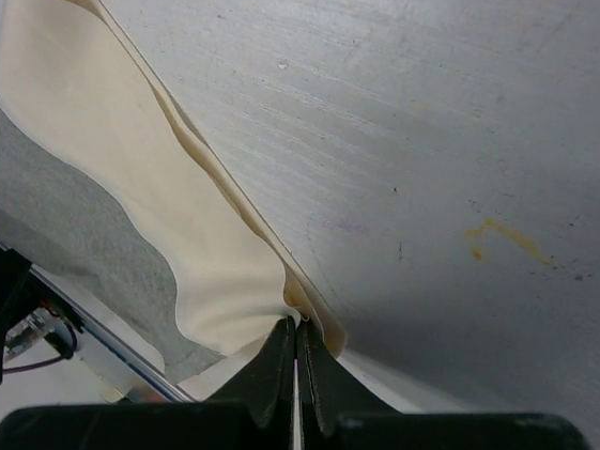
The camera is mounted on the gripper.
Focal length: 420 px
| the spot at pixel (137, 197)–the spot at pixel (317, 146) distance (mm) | 95 |
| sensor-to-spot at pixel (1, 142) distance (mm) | 224 |
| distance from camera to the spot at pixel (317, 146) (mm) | 90 |
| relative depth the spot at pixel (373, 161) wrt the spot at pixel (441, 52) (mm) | 21 |
